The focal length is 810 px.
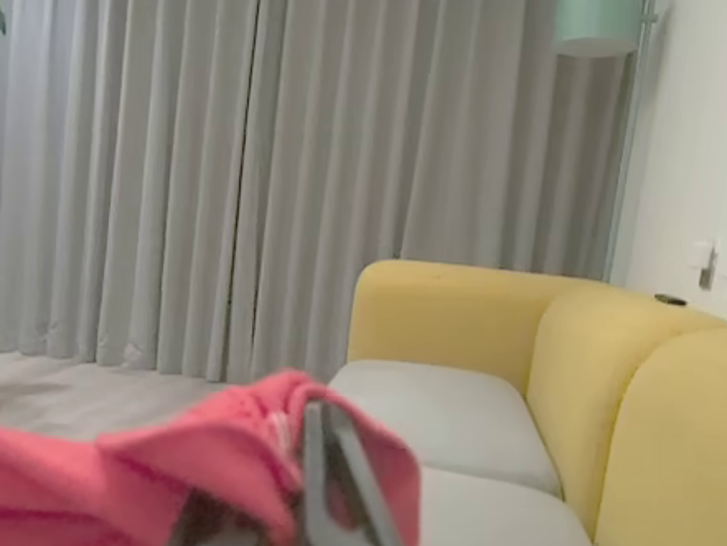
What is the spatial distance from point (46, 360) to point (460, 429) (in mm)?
2489

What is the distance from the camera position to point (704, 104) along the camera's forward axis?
2.384m

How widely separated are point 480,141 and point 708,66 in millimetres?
1233

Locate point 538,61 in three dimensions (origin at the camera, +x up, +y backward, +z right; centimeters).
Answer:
(85.2, -354.5, 70.3)

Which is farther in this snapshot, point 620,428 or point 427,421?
point 427,421

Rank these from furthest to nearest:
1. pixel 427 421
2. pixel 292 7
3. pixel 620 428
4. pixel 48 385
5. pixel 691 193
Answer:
pixel 292 7 > pixel 48 385 > pixel 691 193 > pixel 427 421 > pixel 620 428

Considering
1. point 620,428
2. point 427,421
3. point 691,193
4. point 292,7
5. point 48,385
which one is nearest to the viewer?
point 620,428

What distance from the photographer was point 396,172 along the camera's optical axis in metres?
3.586

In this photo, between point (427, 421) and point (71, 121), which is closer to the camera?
point (427, 421)

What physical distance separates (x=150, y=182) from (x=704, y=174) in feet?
7.573

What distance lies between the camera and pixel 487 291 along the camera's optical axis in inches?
105.55

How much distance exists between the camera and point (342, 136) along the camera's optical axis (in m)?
3.599

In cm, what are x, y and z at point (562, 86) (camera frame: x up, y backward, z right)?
(74.9, -354.0, 80.3)

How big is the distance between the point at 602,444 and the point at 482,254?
211.8 centimetres

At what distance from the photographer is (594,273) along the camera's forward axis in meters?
3.536

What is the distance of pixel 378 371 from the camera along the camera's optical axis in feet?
7.673

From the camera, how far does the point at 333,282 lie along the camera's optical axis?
3.609m

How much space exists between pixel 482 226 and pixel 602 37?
0.896 meters

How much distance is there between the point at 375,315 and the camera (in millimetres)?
2769

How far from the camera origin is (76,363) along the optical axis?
3.611m

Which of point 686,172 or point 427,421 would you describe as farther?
point 686,172

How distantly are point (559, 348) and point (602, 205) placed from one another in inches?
64.49

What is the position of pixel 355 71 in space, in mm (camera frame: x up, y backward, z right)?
(844, -3591, -45)
